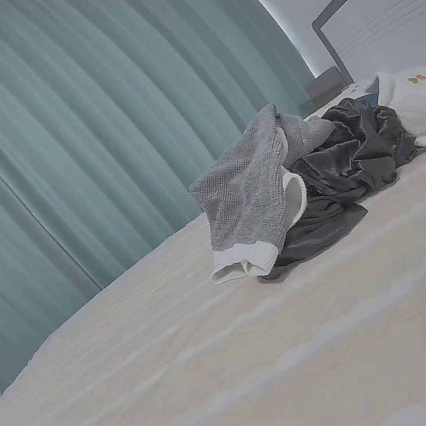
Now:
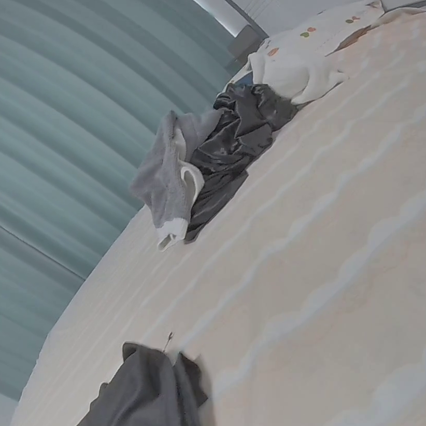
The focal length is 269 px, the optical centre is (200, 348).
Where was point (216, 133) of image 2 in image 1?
[326, 147]
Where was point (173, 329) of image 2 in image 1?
out of view
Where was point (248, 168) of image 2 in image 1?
[364, 203]
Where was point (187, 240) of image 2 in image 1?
[270, 278]
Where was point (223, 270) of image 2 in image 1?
[376, 357]
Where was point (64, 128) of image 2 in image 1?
[120, 127]
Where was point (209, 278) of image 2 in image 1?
[339, 361]
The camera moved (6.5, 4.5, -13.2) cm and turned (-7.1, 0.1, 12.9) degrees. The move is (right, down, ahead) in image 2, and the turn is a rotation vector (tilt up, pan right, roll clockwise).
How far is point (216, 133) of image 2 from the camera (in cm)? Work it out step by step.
Match in image 1: (326, 147)
Lens distortion: too large to triangulate
Depth by eye ≈ 36.6 cm
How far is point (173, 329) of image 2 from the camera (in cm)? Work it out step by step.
Match in image 1: out of view, so can't triangulate
Depth by eye ≈ 27.2 cm
